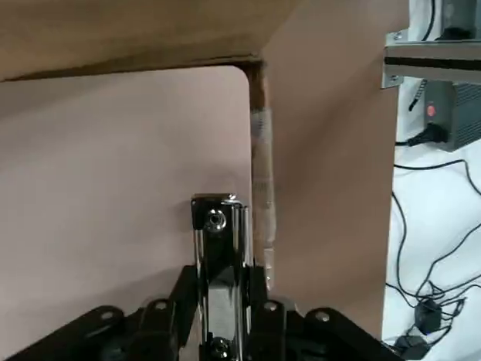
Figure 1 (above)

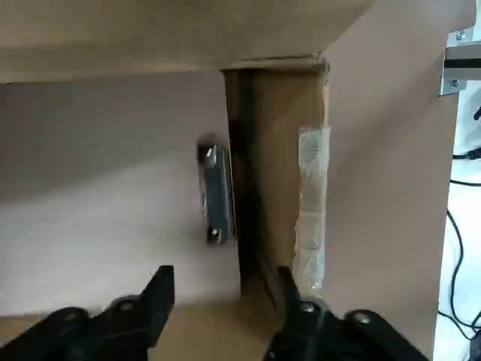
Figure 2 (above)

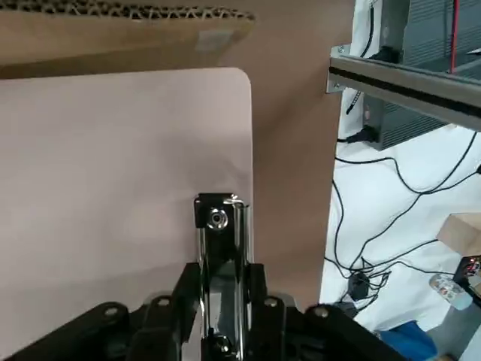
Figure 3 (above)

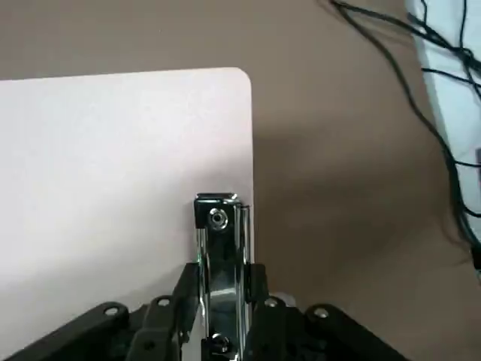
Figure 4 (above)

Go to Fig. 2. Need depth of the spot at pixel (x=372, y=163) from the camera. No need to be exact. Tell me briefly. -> Looks like 407 mm.
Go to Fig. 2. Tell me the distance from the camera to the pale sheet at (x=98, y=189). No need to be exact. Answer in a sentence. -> It's roughly 249 mm from the lens.
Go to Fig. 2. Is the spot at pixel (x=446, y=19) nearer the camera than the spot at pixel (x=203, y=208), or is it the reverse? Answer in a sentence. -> It's the spot at pixel (x=203, y=208).
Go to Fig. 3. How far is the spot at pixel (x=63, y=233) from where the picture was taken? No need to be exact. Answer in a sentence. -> I'd estimate 160 mm.
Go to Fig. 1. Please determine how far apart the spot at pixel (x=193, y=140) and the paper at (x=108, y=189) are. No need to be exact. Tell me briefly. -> About 49 mm, straight-line.
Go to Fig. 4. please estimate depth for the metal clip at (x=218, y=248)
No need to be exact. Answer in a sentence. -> The camera is 142 mm from the metal clip at (x=218, y=248).
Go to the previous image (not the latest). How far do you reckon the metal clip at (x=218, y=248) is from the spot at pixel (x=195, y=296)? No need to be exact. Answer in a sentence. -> It's about 24 mm.
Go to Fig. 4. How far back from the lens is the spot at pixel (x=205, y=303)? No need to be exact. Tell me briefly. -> About 146 mm.
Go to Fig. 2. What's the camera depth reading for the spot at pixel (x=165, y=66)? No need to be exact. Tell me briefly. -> Maybe 150 mm.
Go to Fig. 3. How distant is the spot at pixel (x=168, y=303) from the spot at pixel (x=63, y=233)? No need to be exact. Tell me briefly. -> Approximately 90 mm.
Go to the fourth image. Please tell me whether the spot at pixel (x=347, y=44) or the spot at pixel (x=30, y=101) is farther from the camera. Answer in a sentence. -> The spot at pixel (x=347, y=44) is deeper.
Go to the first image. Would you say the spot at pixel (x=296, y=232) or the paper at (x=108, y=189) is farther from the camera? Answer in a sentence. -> The spot at pixel (x=296, y=232) sits farther back.
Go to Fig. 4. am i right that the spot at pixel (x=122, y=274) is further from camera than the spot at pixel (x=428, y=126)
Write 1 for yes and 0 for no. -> 0
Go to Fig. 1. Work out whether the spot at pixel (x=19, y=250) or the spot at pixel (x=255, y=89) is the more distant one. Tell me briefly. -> the spot at pixel (x=255, y=89)
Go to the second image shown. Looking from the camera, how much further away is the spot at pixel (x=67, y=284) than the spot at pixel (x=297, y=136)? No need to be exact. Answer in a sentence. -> It's 88 mm farther away.
